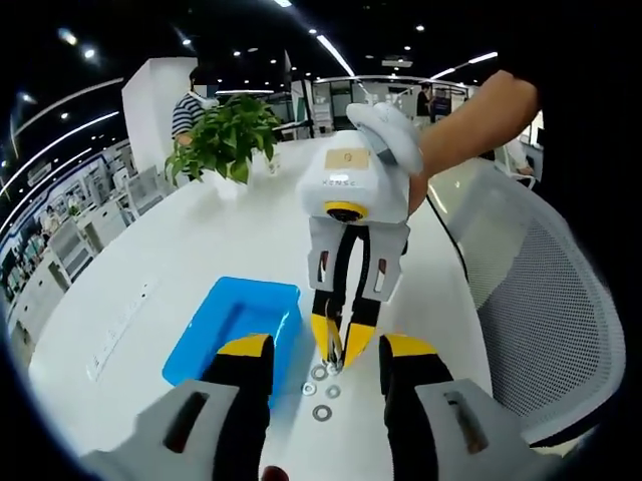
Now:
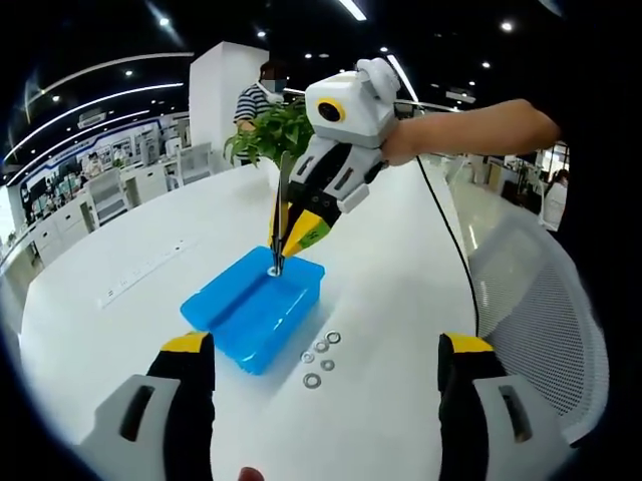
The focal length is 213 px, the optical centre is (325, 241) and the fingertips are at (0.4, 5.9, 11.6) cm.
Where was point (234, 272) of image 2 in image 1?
[205, 311]
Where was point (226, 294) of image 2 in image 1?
[203, 340]
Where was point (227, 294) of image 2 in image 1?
[204, 340]
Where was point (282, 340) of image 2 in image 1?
[278, 374]
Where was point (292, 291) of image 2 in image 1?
[271, 318]
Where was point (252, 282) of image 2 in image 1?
[226, 318]
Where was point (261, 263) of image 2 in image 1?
[230, 294]
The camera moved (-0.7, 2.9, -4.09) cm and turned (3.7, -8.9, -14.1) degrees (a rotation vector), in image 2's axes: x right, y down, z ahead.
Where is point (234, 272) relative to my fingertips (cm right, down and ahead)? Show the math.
In image 1: (205, 311)
Lens distortion: too large to triangulate
Depth by eye ≈ 28.4 cm
Right of the camera ≈ -13.2 cm
Down from the camera ≈ 4.4 cm
Offset = (right, down, depth) - fingertips = (-13.2, 4.4, 28.4) - (0.4, 5.9, 11.6) = (-13.6, -1.5, 16.8) cm
Would the fingertips close on that exact spot? no
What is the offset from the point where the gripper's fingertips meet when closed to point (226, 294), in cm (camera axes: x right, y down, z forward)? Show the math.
In image 1: (203, 340)
Lens distortion: too large to triangulate
Depth by eye ≈ 27.3 cm
Right of the camera ≈ -14.2 cm
Down from the camera ≈ 7.5 cm
Offset = (right, down, depth) - fingertips = (-14.2, 7.5, 27.3) - (0.4, 5.9, 11.6) = (-14.6, 1.6, 15.7) cm
Would the fingertips close on that exact spot? no
